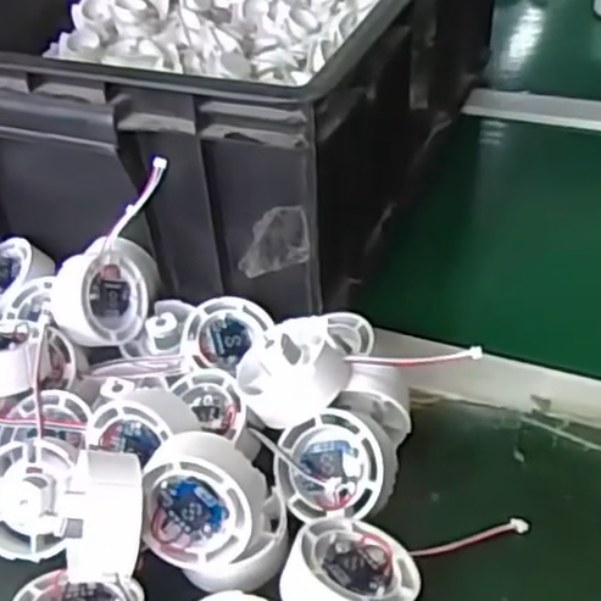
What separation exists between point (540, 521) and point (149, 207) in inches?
10.52

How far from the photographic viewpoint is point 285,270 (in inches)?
18.42

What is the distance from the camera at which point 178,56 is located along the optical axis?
0.635 m

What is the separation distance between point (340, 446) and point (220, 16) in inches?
18.45

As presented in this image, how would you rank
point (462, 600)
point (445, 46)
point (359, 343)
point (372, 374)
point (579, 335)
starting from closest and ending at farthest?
point (462, 600)
point (372, 374)
point (359, 343)
point (445, 46)
point (579, 335)

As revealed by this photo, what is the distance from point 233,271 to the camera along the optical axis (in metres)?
0.480

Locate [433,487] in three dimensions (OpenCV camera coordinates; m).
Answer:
(0.066, 0.093, 0.413)

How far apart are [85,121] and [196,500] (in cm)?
21.3

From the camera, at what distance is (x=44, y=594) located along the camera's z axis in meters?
0.345

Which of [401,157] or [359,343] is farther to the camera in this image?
[401,157]

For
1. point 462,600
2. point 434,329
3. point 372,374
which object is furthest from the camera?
point 434,329

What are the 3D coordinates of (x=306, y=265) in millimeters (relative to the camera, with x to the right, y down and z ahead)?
(3, -20, 459)

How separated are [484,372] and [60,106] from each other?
0.917ft

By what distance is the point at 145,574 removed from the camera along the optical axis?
35.2cm

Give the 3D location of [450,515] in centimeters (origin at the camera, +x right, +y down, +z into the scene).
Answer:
(7.2, 10.4, 40.2)

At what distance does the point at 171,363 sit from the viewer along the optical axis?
46.0 centimetres

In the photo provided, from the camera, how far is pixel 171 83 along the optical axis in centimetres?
40.2

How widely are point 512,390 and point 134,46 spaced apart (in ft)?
1.291

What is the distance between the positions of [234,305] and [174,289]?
0.055 m

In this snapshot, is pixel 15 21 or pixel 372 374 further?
pixel 15 21

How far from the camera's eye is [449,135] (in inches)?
27.22

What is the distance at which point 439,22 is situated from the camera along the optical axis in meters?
0.615
